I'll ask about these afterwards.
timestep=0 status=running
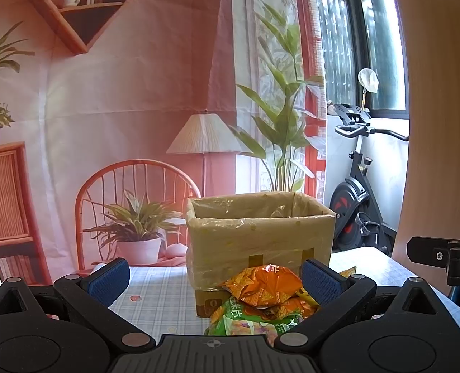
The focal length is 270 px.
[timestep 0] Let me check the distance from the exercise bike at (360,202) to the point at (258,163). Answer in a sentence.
Taking depth into account, the exercise bike at (360,202) and the point at (258,163) are 88.2cm apart.
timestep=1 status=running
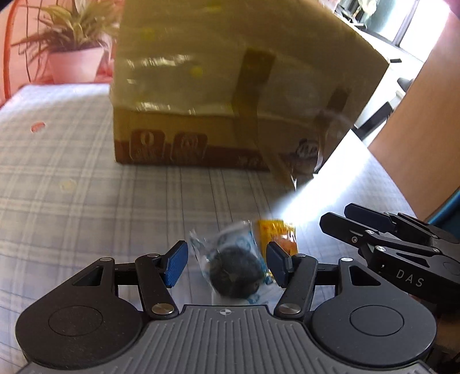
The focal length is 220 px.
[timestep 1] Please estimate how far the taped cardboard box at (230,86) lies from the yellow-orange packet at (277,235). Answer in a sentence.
The Euclidean distance from the taped cardboard box at (230,86) to the yellow-orange packet at (277,235) measures 15.2cm.
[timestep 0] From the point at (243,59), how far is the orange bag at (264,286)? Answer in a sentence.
In the real scene, the point at (243,59) and the orange bag at (264,286) are separated by 69.1cm, point to point.
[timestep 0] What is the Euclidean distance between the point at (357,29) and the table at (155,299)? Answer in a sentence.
Going straight from the point at (357,29) to the table at (155,299) covers 235.2cm.
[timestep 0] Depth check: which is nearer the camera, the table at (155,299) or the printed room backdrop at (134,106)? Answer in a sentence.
Of the table at (155,299) and the printed room backdrop at (134,106), nearest the camera position is the table.
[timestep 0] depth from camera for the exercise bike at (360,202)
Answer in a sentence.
The distance between the lens and the exercise bike at (360,202) is 143.8cm.
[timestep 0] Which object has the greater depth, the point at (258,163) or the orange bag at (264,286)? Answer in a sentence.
Ranking the point at (258,163) and the orange bag at (264,286) by depth, the farther comes out as the point at (258,163).
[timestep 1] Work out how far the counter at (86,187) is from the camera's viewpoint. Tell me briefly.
The counter at (86,187) is at a depth of 19.2cm.
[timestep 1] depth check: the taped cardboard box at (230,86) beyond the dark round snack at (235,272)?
yep
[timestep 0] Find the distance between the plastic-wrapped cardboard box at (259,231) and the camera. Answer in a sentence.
Relative to the camera, the plastic-wrapped cardboard box at (259,231) sits at a depth of 48.0cm.
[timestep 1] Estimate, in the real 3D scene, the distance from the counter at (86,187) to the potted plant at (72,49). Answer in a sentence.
The counter at (86,187) and the potted plant at (72,49) sit about 37.7cm from each other.
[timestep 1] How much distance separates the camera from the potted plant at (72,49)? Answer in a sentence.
The potted plant at (72,49) lies at roughly 29.1cm from the camera.
